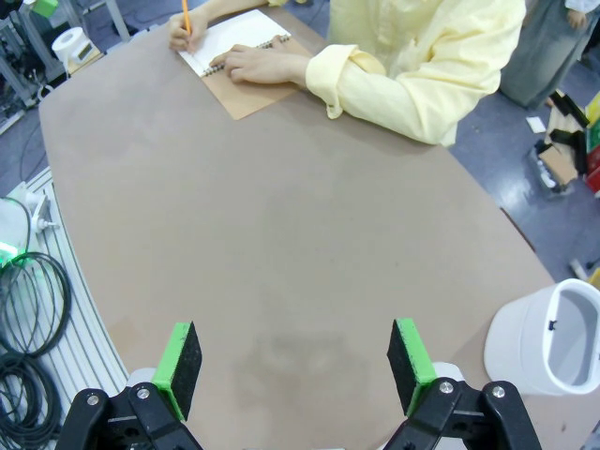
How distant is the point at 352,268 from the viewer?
0.451 meters

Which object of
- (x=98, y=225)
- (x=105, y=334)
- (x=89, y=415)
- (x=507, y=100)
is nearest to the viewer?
(x=89, y=415)

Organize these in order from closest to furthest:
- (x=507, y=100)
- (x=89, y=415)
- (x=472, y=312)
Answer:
(x=89, y=415) → (x=472, y=312) → (x=507, y=100)

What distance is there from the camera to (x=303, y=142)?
1.718ft

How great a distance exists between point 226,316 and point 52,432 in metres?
0.481

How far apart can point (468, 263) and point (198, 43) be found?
64.1cm

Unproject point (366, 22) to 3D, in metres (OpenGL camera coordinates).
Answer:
(0.142, 0.465, -0.637)

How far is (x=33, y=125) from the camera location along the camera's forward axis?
1.638m

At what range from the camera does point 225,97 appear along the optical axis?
21.91 inches

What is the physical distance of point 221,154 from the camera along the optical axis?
51.4 centimetres

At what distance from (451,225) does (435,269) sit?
7.6 cm

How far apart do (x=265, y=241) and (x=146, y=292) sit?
0.596ft

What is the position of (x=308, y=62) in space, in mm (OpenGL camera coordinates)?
(13, 282, -512)

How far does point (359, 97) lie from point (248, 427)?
0.489 metres

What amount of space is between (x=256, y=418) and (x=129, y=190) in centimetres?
38.3

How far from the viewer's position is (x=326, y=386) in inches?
15.55

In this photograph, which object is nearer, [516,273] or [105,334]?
[516,273]

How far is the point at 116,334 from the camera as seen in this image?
410 mm

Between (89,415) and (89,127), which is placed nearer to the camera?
(89,415)

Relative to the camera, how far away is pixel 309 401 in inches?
15.28

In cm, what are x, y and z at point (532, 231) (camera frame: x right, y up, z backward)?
(118.6, 1.6, -147.1)

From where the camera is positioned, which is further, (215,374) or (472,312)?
(472,312)

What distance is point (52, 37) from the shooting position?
63.09 inches
